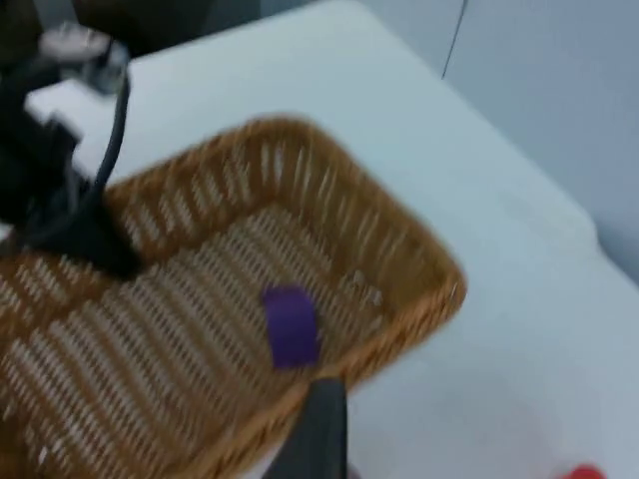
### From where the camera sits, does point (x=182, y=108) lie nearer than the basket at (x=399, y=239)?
nope

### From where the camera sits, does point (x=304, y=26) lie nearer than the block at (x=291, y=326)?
nope

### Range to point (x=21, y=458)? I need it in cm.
47.6

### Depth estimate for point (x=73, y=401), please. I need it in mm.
511

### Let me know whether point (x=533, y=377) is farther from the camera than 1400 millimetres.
nope

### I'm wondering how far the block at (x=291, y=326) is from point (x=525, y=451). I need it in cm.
23.1

